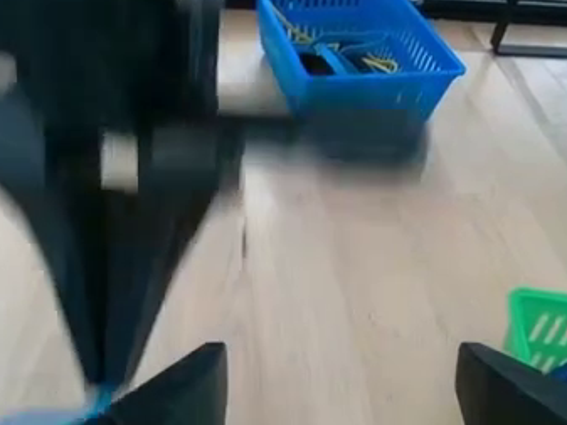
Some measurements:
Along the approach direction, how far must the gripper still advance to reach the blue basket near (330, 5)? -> Close to 402 mm.
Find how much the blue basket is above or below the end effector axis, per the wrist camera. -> Just 105 mm up.
